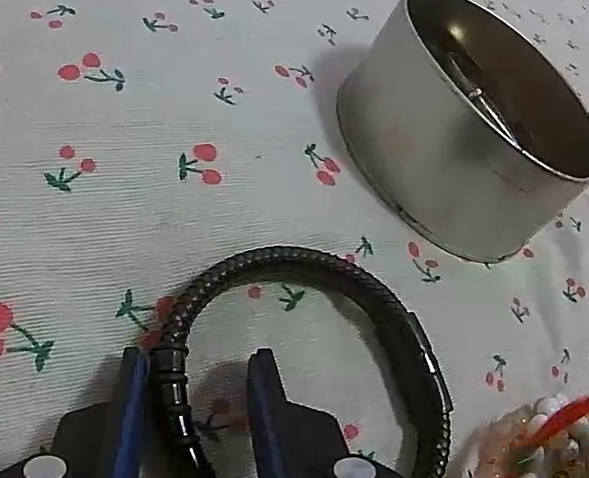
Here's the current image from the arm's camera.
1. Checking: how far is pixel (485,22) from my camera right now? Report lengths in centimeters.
21.4 centimeters.
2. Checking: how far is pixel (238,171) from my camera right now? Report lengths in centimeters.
14.9 centimeters.
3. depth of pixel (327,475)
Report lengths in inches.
3.2 inches.
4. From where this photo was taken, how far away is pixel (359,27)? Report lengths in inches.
9.3 inches.
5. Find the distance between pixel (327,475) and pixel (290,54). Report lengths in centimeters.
15.6 centimeters.
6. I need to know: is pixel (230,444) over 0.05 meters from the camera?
Yes.
